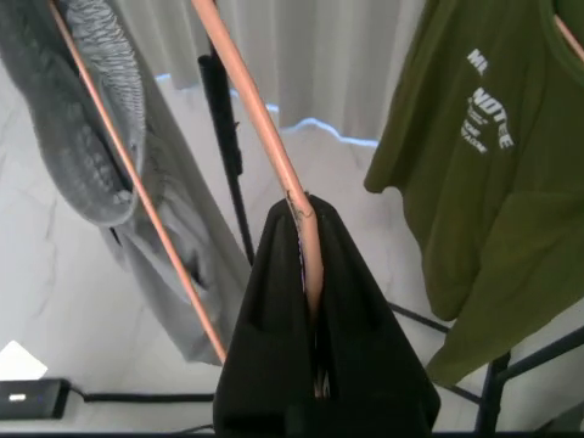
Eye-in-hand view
Is the separation between pixel (490, 105) and the camera under 0.8 m? True or false?
Answer: True.
Is the separation between pixel (481, 378) and the camera under 0.6 m? True or false?
Answer: False.
Is the separation between pixel (10, 206) and the camera under 0.9 m? True or false?
Answer: False.
Is the separation between pixel (201, 133) and the camera under 0.8 m? True or false?
Answer: False.
Is the separation between pixel (488, 400) and the camera under 0.66 m? True or false?
Answer: False.
